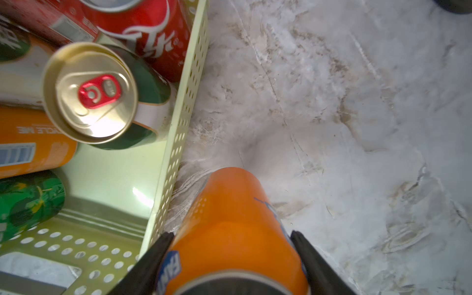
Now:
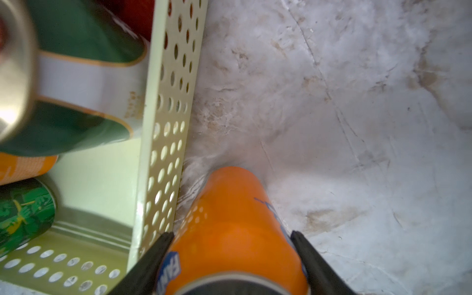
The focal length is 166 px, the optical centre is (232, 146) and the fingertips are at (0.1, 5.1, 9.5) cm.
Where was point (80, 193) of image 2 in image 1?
[88, 185]
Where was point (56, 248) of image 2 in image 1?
[62, 231]
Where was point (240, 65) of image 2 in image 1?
[226, 96]
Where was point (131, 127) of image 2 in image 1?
[158, 137]
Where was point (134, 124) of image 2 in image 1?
[161, 135]
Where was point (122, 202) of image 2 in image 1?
[126, 193]
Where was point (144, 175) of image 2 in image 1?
[164, 173]
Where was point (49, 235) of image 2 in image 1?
[55, 220]
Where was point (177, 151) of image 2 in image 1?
[178, 154]
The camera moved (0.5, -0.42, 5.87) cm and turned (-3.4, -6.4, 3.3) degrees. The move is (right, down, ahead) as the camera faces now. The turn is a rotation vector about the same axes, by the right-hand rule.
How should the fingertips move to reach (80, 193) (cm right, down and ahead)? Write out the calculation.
Same point in image 1: (88, 185)
Lens distortion: small
Corrected for the turn = (88, 185) rotated by (3.4, 6.4, -3.3) degrees = (121, 179)
Parallax in x = 121 - 80 = 41 px
Pixels from centre = 121 - 232 = -111 px
Depth = (focal length · move right - pixels from centre · move ahead) / parallax = (166 · 0.5 - (-111) · 5.87) / 41 = (83 - (-651.57)) / 41 = 734.57 / 41 = 17.9 cm
Right of the camera ≈ -16.4 cm
Down from the camera ≈ 4.7 cm
Offset = (right, down, depth) - fingertips = (-16.4, 4.7, 17.9) - (0.1, 5.1, 9.5) = (-16.5, -0.4, 8.4) cm
Between the fingers? no
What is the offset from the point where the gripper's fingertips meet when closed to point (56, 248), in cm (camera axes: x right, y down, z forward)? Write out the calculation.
Same point in image 1: (62, 231)
Lens distortion: small
Corrected for the turn = (62, 231) rotated by (3.4, 6.4, -3.3) degrees = (104, 220)
Parallax in x = 104 - 56 = 48 px
Pixels from centre = 104 - 232 = -128 px
Depth = (focal length · move right - pixels from centre · move ahead) / parallax = (166 · 0.5 - (-128) · 5.87) / 48 = (83 - (-751.36)) / 48 = 834.36 / 48 = 17.4 cm
Right of the camera ≈ -18.5 cm
Down from the camera ≈ 10.0 cm
Offset = (right, down, depth) - fingertips = (-18.5, 10.0, 17.4) - (0.1, 5.1, 9.5) = (-18.6, 4.9, 7.9) cm
Between the fingers? no
